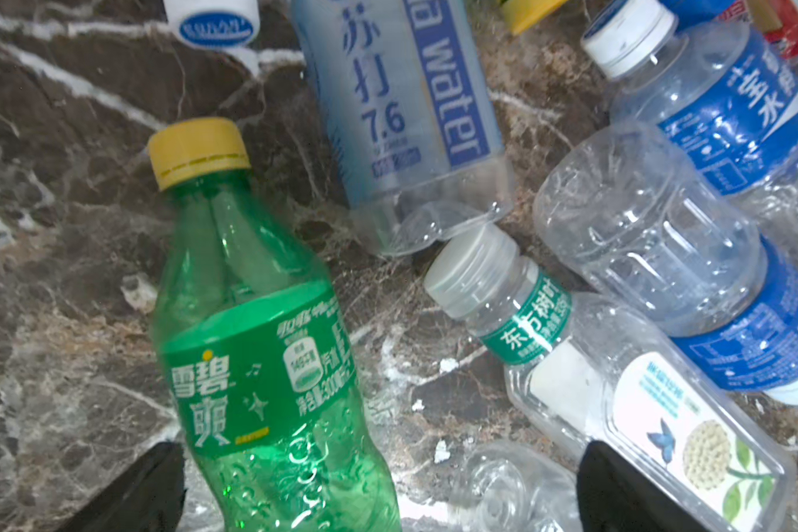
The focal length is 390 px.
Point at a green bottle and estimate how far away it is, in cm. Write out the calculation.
Position in the image: (258, 355)
Endpoints: (171, 389), (346, 333)
Size in pixels = √((346 - 171)² + (389 - 333)²) = 184 px
Physical size ≈ 5.6 cm
Distance = focal length · physical size / size in pixels = 390 · 5.6 / 184 = 11.9 cm
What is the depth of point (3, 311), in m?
0.15
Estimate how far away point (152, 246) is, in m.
0.16
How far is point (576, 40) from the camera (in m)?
0.21
